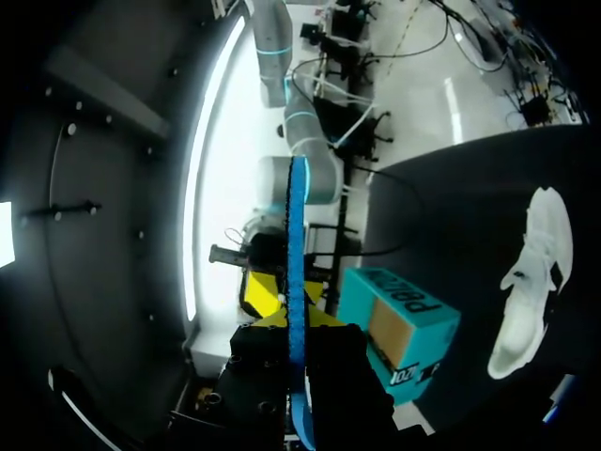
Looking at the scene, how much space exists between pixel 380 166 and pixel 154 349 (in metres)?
4.701

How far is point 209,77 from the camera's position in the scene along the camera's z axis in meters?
2.345

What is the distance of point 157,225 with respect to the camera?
260.4 centimetres

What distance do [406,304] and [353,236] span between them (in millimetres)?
2665

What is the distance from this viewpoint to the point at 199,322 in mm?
3245

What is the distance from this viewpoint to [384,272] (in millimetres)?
621

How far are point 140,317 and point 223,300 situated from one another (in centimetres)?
161.0

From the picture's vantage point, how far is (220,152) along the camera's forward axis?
9.478 feet

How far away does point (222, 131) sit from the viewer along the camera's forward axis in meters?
2.834

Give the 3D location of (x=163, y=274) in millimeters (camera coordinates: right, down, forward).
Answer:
(-2318, 747, 2720)

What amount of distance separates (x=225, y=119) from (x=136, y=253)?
2606mm

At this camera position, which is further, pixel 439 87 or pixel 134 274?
pixel 134 274

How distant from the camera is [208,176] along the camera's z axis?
9.586 ft

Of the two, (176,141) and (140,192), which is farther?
(176,141)

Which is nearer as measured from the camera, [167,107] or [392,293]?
[392,293]

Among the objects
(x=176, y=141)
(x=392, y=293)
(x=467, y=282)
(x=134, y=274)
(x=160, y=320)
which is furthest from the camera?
(x=160, y=320)

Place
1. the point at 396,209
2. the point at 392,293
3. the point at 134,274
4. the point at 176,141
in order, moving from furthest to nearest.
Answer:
1. the point at 176,141
2. the point at 134,274
3. the point at 396,209
4. the point at 392,293

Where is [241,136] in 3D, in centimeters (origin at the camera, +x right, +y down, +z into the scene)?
(-96.5, -153.5, 288.8)

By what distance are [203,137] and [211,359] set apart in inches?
146.03

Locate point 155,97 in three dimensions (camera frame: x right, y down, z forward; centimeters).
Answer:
(-224.1, -205.5, 189.7)

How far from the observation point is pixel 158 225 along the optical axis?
2605 mm

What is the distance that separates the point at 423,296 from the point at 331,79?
140.38 inches

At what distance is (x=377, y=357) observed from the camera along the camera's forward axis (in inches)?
21.43
